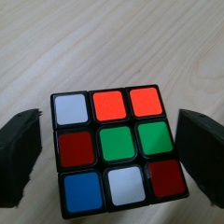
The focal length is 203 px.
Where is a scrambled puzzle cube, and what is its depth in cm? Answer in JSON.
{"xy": [117, 148], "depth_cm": 9.3}
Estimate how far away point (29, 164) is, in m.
0.084
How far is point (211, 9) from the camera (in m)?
0.209
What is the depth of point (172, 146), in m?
0.094
